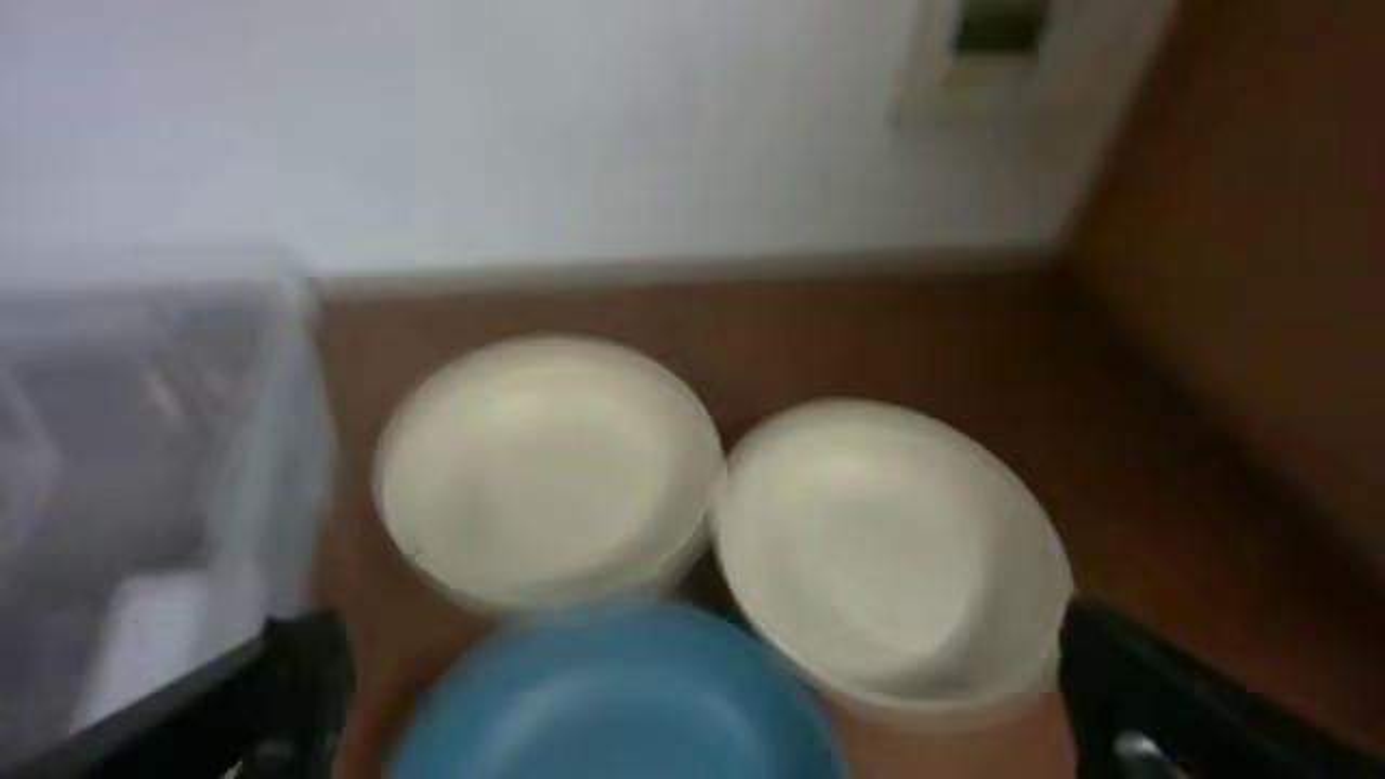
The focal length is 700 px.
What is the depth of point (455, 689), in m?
0.329
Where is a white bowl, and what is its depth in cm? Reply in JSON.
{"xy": [550, 461], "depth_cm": 48.9}
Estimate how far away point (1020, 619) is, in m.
0.416
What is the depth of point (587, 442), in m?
0.503
